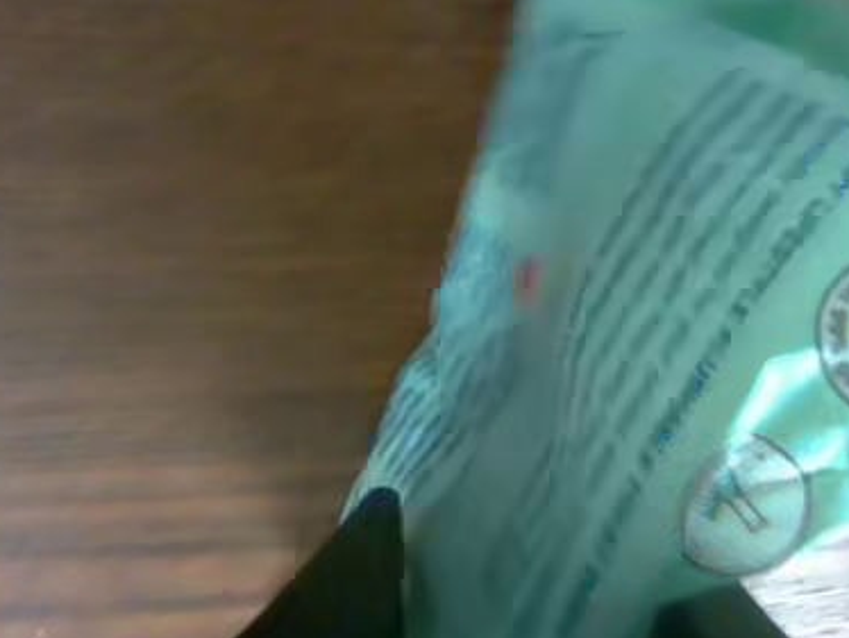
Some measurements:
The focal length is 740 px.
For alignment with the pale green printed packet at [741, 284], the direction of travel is right.
